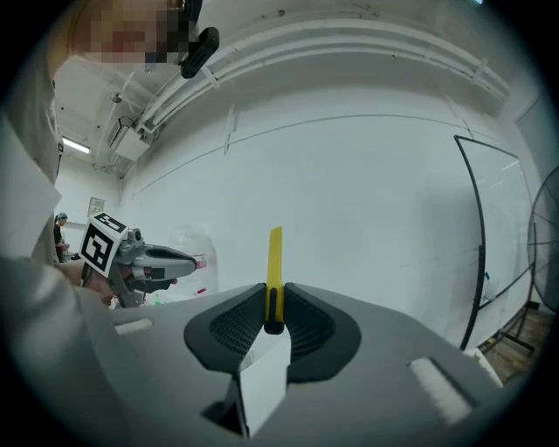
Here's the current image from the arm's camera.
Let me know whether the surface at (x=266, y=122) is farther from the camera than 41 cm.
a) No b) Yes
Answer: b)
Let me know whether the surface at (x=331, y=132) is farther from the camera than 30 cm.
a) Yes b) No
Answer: a)
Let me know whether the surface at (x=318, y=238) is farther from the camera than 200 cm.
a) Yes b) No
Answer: b)
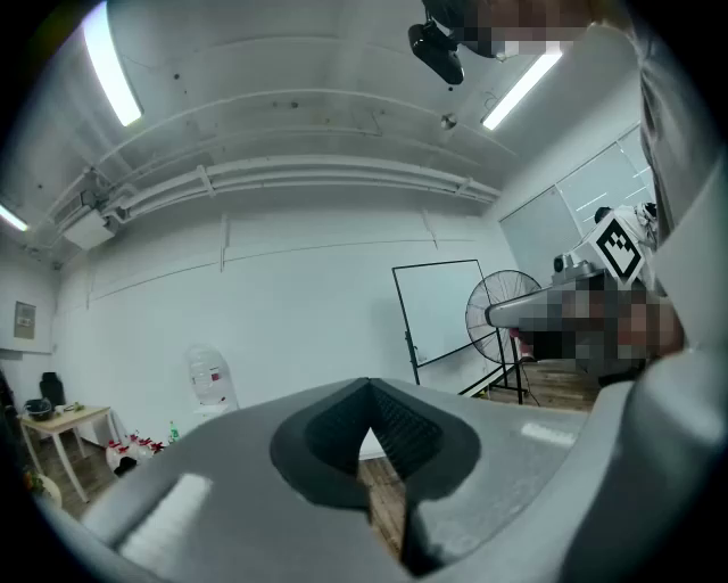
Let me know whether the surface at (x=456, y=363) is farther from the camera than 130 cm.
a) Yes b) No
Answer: a)
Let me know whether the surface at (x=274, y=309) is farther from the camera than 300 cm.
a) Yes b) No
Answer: b)
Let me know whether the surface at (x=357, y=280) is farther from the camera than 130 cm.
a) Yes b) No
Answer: a)
